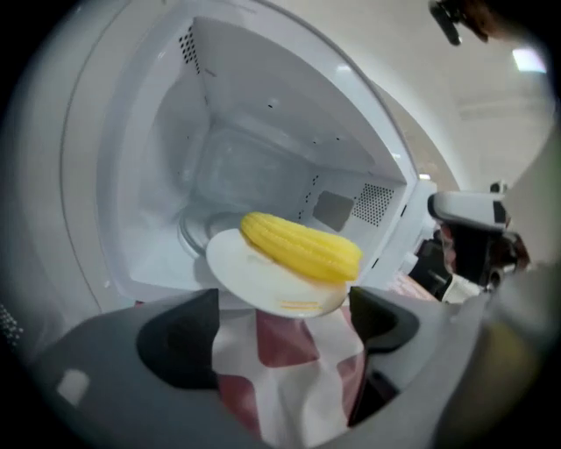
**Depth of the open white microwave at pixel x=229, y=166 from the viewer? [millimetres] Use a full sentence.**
The distance between the lens and the open white microwave at pixel x=229, y=166 is 290 mm.

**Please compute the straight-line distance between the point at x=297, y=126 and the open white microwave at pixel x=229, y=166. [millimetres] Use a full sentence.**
Measured in 3D, the distance from the point at x=297, y=126 to the open white microwave at pixel x=229, y=166 is 182 mm.

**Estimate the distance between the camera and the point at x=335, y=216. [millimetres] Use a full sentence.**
The point at x=335, y=216 is at a depth of 269 mm.

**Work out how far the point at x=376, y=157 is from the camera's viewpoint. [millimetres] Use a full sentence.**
Looking through the camera, the point at x=376, y=157 is about 140 mm away.

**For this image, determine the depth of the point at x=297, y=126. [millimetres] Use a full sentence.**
The distance from the camera to the point at x=297, y=126 is 197 mm.

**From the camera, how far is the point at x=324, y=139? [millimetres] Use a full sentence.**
From the look of it, the point at x=324, y=139 is 207 mm from the camera.

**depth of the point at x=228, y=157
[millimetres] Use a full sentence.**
The point at x=228, y=157 is at a depth of 280 mm.

